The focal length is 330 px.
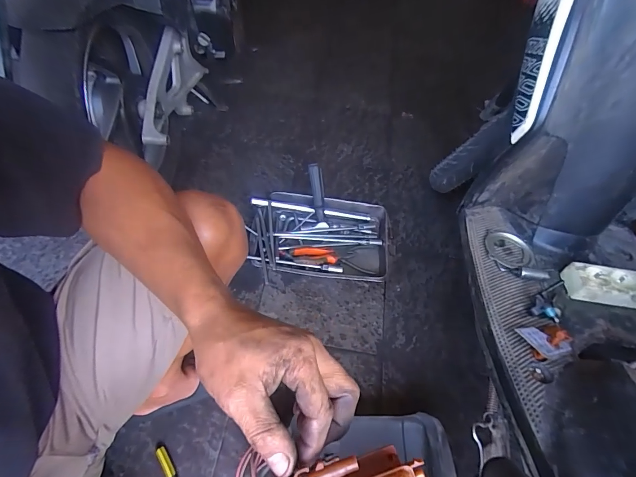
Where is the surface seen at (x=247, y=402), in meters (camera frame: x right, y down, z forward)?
(-0.047, 0.109, 0.219)

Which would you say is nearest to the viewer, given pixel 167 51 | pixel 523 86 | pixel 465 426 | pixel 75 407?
pixel 75 407

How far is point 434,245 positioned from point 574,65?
0.516 m

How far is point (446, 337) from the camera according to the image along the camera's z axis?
2.491 ft

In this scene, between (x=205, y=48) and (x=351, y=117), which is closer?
(x=205, y=48)

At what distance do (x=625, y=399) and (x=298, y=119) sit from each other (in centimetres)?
109.3

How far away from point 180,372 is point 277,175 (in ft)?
2.020

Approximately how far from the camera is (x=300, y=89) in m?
1.303

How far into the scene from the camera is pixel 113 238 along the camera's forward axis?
0.301m

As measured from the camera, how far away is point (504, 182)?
0.625 meters

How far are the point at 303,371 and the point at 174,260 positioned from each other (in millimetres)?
143

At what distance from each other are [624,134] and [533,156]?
11.6 centimetres

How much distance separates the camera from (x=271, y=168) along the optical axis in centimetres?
102.2

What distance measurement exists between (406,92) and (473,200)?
3.295 feet

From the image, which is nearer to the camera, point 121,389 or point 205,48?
point 121,389

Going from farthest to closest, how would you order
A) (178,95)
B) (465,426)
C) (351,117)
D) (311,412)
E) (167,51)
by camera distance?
(351,117)
(178,95)
(167,51)
(465,426)
(311,412)

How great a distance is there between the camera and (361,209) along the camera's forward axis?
92.4cm

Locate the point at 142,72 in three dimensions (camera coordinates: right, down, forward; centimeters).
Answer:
(-41.8, -39.4, 78.5)

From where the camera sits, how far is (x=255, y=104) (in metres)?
1.240

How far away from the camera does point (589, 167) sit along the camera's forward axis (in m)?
0.536

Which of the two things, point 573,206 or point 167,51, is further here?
point 167,51

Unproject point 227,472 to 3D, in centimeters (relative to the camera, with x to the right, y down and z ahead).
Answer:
(-16.2, 42.1, 59.5)

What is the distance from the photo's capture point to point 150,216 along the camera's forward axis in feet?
0.986
